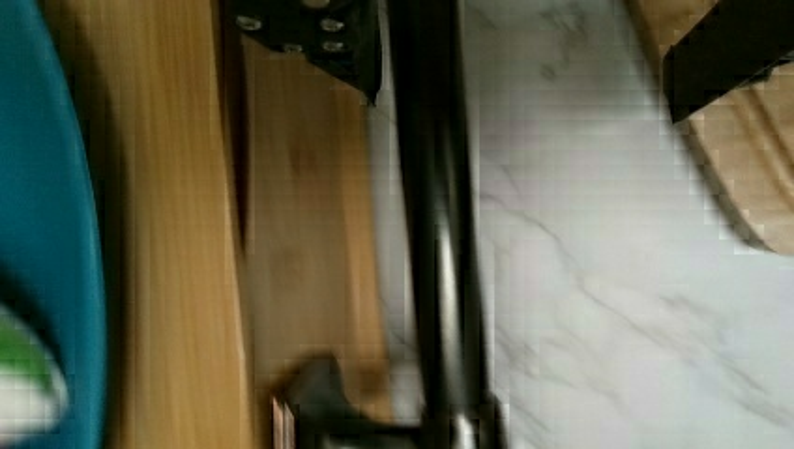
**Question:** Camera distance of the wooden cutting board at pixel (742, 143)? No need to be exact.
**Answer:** 21cm.

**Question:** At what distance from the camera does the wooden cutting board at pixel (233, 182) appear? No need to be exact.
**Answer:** 14cm.

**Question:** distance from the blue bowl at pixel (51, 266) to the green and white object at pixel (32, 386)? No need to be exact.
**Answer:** 3cm.

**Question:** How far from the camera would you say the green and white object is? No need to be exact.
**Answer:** 12cm.

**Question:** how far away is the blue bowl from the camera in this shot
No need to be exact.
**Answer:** 13cm.

